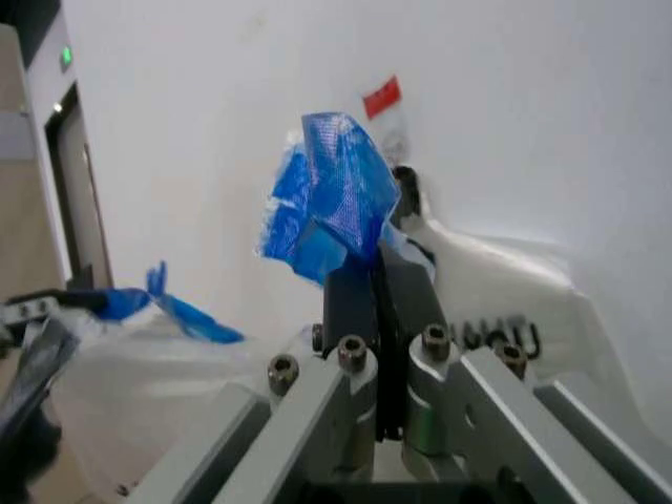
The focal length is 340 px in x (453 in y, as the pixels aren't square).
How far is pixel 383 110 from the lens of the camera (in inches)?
17.42

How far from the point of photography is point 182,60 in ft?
2.122

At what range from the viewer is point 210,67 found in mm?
607

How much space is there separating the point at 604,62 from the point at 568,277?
157 millimetres

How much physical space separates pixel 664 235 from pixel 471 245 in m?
0.165

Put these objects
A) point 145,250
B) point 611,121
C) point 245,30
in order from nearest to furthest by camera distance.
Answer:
point 611,121 → point 245,30 → point 145,250

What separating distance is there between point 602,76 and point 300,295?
0.418 m

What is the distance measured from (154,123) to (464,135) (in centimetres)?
62.2

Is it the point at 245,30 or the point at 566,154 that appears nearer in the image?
the point at 566,154

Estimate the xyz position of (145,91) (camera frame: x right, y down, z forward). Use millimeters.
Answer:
(-396, -258, 719)

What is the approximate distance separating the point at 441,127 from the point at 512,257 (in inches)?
5.48

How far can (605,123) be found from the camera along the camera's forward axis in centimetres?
32.4

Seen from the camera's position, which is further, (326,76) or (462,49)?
(326,76)

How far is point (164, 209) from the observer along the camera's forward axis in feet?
2.359

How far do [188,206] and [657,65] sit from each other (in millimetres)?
688

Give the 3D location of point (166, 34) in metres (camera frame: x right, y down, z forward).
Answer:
(-0.325, -0.324, 0.665)

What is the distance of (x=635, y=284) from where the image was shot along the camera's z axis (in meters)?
0.321

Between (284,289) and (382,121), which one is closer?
(382,121)

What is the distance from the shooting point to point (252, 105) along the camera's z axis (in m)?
0.563

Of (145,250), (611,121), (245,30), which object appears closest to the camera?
(611,121)

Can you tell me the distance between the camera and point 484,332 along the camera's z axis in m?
0.384

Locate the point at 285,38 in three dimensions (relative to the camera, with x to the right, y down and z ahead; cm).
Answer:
(-7.1, -24.6, 51.6)

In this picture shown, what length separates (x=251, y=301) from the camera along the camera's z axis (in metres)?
0.601
